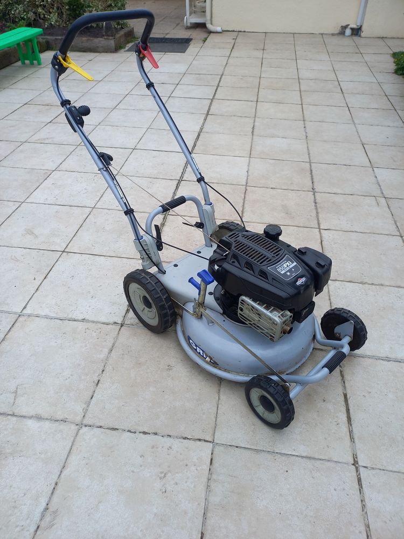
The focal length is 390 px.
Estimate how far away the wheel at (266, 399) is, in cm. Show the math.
Edges: (251, 378), (289, 425)
Real size ≈ 20.2 cm
Size in pixels = √((289 − 251)² + (425 − 378)²) = 60 px
Depth = focal length × real size ÷ size in pixels = 390 × 20.2 ÷ 60 = 131.3 cm
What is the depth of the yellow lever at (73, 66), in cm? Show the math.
Edges: (60, 56), (87, 80)
Real size ≈ 13.1 cm
Size in pixels = √((87 − 60)² + (80 − 56)²) = 36 px
Depth = focal length × real size ÷ size in pixels = 390 × 13.1 ÷ 36 = 141.9 cm
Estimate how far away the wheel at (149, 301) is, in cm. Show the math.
Edges: (130, 272), (168, 329)
Real size ≈ 28.1 cm
Size in pixels = √((168 − 130)² + (329 − 272)²) = 69 px
Depth = focal length × real size ÷ size in pixels = 390 × 28.1 ÷ 69 = 158.8 cm
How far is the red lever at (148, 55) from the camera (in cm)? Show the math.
Edges: (139, 44), (158, 68)
Real size ≈ 12.5 cm
Size in pixels = √((158 − 139)² + (68 − 44)²) = 31 px
Depth = focal length × real size ÷ size in pixels = 390 × 12.5 ÷ 31 = 157.3 cm
